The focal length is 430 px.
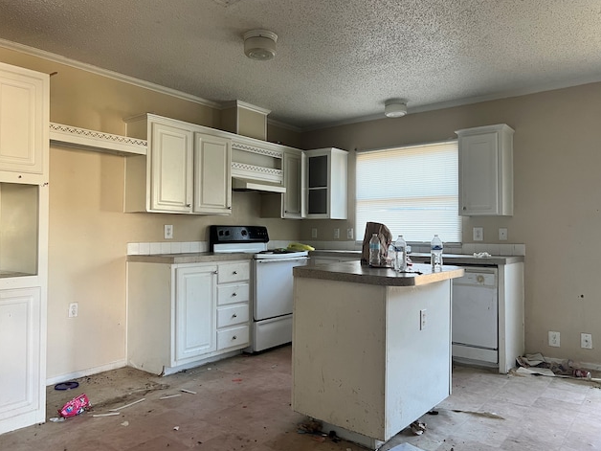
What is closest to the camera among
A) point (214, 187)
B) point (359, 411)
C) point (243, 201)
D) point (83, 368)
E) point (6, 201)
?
point (359, 411)

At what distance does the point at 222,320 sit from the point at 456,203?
2584 mm

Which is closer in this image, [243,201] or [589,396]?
[589,396]

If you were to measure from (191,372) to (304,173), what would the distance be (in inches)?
102

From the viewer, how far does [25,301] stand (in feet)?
8.37

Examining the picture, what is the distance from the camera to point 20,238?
8.99 ft

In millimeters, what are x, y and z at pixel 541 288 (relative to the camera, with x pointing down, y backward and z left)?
(564, -3878, -2149)

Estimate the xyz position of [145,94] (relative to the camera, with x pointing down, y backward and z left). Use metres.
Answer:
(-1.17, -3.89, 1.38)

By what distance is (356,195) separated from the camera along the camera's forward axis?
5183 mm

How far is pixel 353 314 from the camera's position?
2.29 meters

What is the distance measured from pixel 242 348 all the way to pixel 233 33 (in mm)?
2685

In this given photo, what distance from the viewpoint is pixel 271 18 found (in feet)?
8.81

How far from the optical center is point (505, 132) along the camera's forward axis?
396cm

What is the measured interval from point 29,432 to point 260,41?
2.74 m

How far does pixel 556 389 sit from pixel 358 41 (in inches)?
114

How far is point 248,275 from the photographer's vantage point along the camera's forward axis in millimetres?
4083

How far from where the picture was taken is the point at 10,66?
2478 millimetres

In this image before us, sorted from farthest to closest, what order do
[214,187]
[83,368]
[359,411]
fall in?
[214,187] → [83,368] → [359,411]

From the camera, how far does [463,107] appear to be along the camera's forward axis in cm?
440

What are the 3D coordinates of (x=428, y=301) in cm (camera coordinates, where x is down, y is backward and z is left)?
(45, -256, -75)

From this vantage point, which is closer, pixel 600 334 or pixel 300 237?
pixel 600 334

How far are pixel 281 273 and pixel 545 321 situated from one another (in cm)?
245
